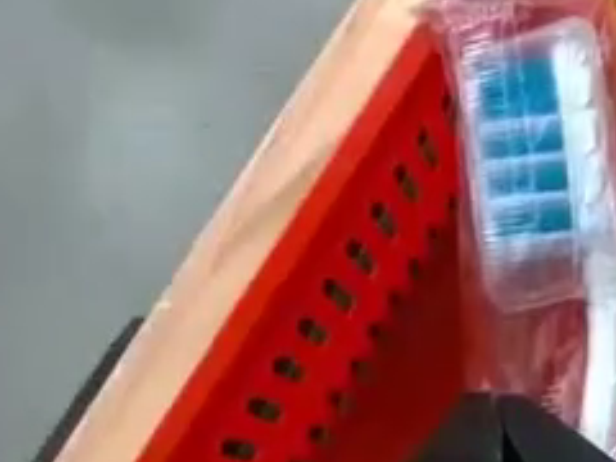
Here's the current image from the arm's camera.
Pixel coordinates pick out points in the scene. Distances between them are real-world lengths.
How far is point [168, 16] located from point [134, 222]? Reply in plain English.
As the crow flies, point [168, 16] to point [134, 222] is 0.309 metres.
Straight-line distance, point [26, 85] to point [576, 306]? Reply in plain English.
In the real scene, point [26, 85] and point [576, 306] are separated by 1.264 metres, point to point.
Tell me the distance from the camera to point [134, 222]. Reply in plain English.
Point [134, 222] is at a depth of 1.165 metres.
What's the camera depth reading for point [278, 347]? Reply in plain English.
In camera coordinates, point [278, 347] has a depth of 0.123 metres.
